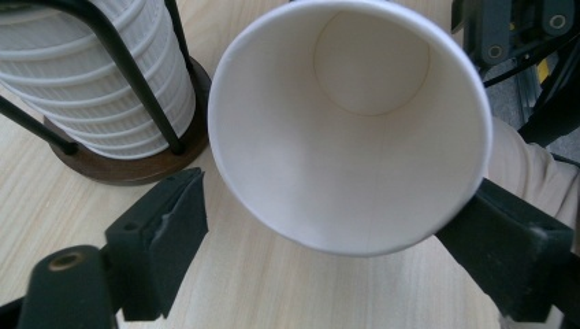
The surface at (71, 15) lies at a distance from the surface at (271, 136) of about 7.2 cm.
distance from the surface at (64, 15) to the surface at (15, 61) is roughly 2.7 cm
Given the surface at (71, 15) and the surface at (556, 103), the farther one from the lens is the surface at (556, 103).
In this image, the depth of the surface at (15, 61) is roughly 10.2 cm.
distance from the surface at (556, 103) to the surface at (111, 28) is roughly 45.2 cm
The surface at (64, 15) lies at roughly 9.4 cm from the camera.
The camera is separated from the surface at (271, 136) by 11.3 cm.
